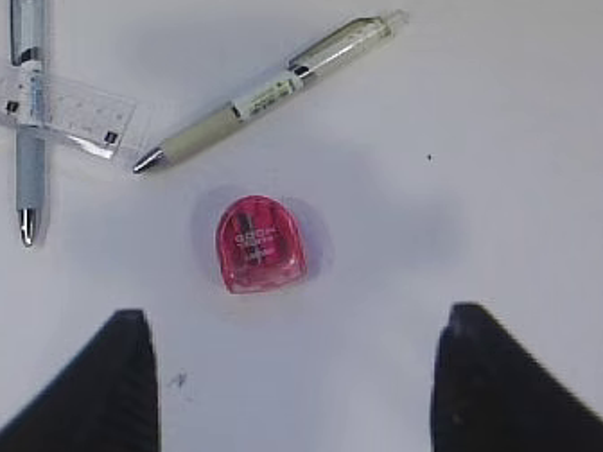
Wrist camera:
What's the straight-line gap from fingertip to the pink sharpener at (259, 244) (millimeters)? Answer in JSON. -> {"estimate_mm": 258}
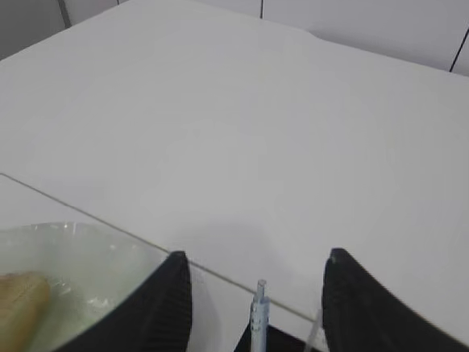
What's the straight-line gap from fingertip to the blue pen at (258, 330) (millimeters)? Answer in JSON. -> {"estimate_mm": 142}
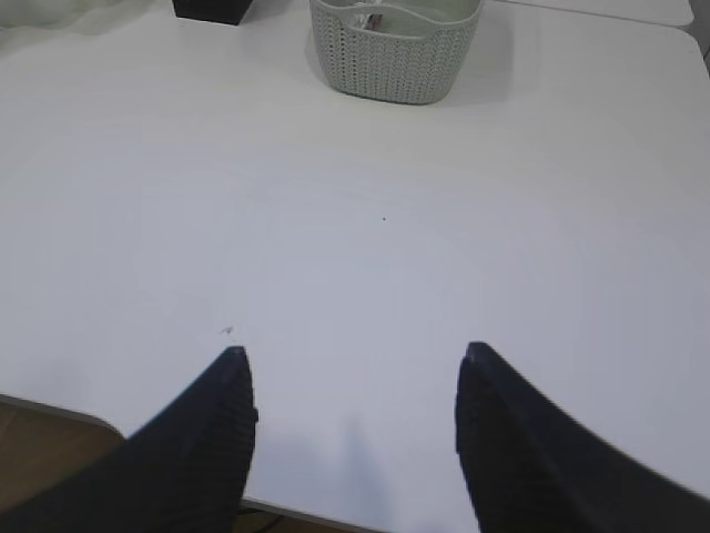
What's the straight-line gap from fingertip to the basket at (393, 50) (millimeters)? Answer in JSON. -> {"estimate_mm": 397}
